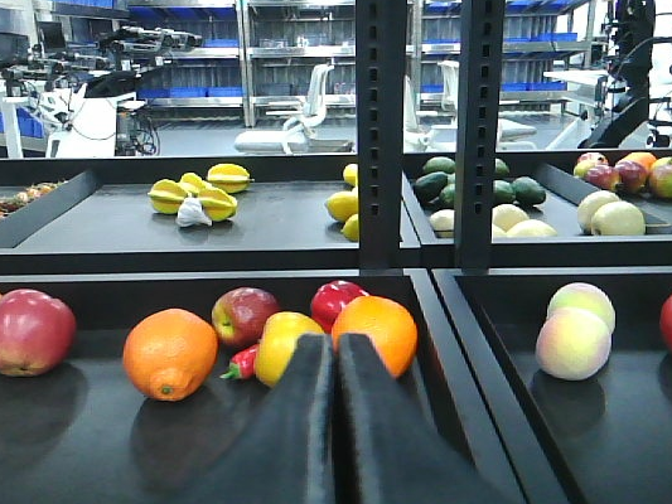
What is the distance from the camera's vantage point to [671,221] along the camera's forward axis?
1.219 metres

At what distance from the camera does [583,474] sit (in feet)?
1.810

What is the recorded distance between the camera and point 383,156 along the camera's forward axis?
30.99 inches

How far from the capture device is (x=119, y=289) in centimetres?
81.0

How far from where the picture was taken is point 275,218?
4.206ft

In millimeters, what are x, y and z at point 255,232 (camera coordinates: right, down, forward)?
(-157, -38, 1203)

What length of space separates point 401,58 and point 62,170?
3.666 feet

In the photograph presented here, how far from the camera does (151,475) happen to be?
55.5 cm

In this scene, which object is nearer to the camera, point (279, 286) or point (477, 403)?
point (477, 403)

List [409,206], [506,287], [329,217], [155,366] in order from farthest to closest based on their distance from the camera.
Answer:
[329,217], [409,206], [506,287], [155,366]

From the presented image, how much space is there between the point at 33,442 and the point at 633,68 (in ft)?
7.830

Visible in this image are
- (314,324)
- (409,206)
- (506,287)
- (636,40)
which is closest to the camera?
(314,324)

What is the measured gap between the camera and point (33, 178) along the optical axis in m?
1.579

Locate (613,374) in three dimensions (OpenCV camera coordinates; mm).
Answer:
(306, 135, 703)

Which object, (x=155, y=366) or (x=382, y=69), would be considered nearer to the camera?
(x=155, y=366)

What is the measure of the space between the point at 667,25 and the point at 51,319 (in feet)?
7.369

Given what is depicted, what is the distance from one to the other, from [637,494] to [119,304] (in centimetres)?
61.7

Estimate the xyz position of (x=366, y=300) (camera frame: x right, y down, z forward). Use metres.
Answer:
(0.033, 0.053, 0.687)

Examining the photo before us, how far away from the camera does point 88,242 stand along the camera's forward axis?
116.2 centimetres

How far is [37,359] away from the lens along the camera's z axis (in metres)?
0.691

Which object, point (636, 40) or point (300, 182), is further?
point (636, 40)

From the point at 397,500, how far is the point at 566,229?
1.185 metres

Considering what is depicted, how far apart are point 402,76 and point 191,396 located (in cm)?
45.0
